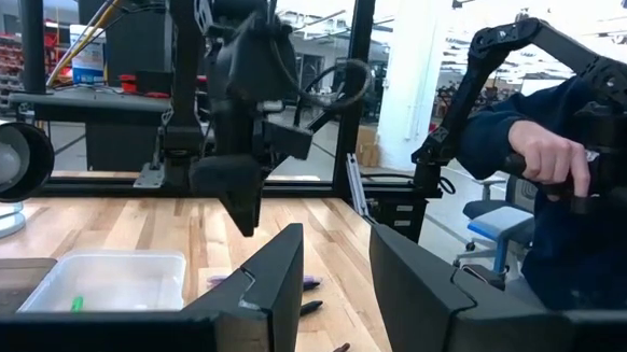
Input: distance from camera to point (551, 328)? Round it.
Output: About 4 cm
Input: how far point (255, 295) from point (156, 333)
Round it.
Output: About 3 cm
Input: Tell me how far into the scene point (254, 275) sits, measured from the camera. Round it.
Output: About 7 cm
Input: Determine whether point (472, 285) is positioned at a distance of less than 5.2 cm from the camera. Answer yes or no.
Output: No
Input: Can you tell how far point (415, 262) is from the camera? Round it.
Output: About 8 cm
